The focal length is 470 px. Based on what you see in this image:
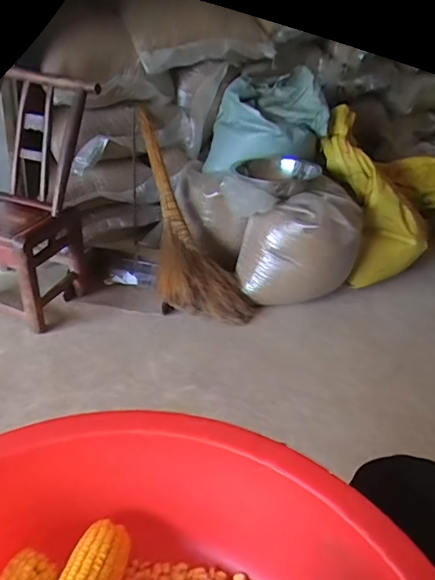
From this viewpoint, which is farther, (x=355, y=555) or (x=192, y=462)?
(x=192, y=462)

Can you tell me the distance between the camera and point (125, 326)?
136.9cm

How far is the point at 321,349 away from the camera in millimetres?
1378

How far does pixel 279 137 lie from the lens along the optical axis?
4.842 feet

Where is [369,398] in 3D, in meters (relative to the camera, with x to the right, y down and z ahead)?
(0.405, 0.289, 1.241)

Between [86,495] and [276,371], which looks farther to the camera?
[276,371]

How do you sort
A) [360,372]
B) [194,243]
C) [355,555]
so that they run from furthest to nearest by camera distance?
[194,243] → [360,372] → [355,555]

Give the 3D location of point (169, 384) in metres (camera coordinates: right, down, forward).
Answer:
(-0.125, 0.245, 1.206)

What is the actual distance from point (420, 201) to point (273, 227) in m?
1.034

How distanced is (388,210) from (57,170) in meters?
1.097

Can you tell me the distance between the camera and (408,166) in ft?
6.403

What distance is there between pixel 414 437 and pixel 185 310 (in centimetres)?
69.8

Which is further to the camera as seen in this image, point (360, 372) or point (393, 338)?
point (393, 338)

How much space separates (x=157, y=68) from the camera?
4.775 ft

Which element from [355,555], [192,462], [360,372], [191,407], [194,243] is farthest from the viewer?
[194,243]

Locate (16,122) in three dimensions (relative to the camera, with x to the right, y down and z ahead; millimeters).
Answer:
(-585, -486, 1355)

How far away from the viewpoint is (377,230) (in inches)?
66.50

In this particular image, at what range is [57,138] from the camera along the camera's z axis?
52.80 inches

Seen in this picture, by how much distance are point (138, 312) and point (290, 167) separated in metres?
0.667

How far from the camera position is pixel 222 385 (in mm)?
1213

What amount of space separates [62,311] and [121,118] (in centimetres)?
64.9

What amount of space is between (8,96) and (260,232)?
32.50 inches

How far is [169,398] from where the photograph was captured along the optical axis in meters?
1.178
